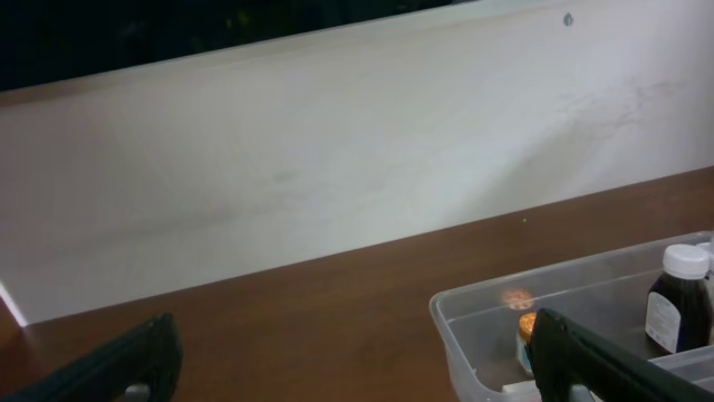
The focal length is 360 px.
Input: So is the container at (594, 288) left of the fingers, or right of them?
1. right
2. left
Output: 1
Input: How far must I push the gripper forward so the fingertips line up with the container at (594, 288)?
1. 5.8cm
2. 23.1cm
3. 11.5cm
4. 46.2cm
Output: 2
